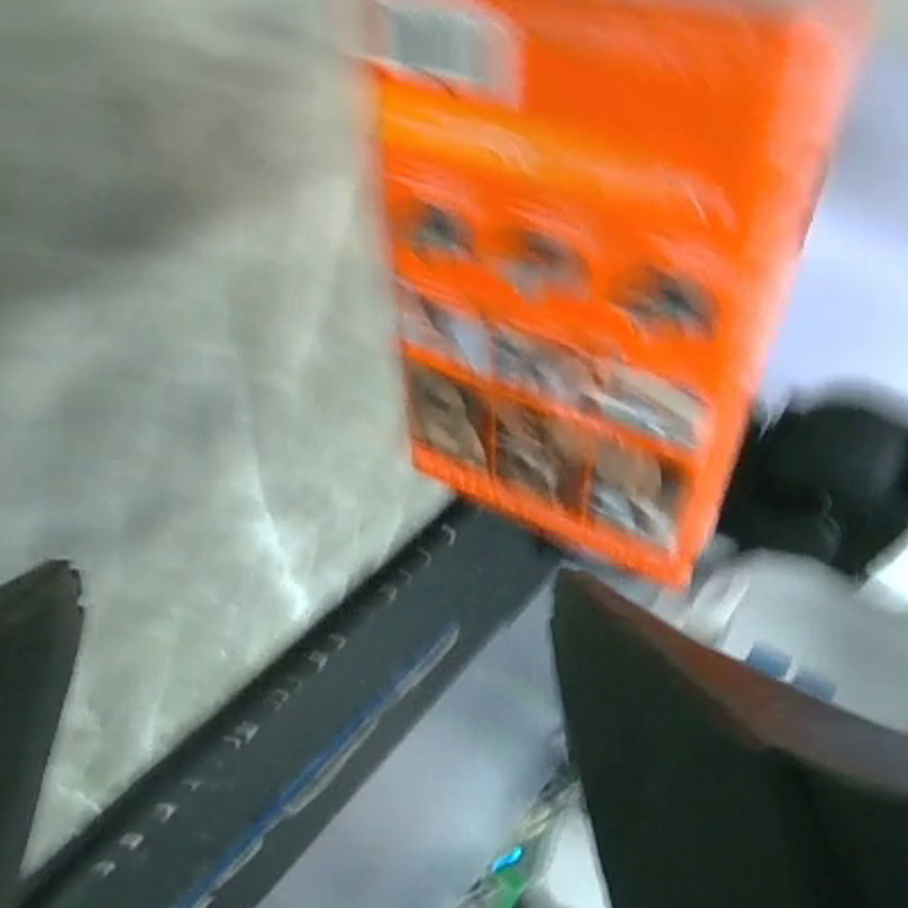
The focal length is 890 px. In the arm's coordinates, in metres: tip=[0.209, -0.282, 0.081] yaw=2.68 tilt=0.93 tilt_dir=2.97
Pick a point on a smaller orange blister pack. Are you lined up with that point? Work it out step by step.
Smaller orange blister pack: at (605, 146)
Spot straight below the gripper: (54, 436)
Gap right in the image: about 0.102 m
Gap up in the image: about 0.049 m
Image right, in the arm's axes = (cos(yaw), sin(yaw)) = (cos(2.68), sin(2.68)) = (-0.895, 0.445)
Image up, in the arm's axes = (-sin(yaw), cos(yaw)) = (-0.445, -0.895)
Move = gap right * image right + gap up * image up = 0.102 * (-0.895, 0.445) + 0.049 * (-0.445, -0.895) = (-0.113, 0.002) m
Goal = tip + move = (0.209, -0.282) + (-0.113, 0.002) = (0.096, -0.280) m
Distance to move = sqrt((-0.113)^2 + 0.002^2) = 0.113 m
Lined up (within 0.02 m)? 0.113 >= 0.02, so no
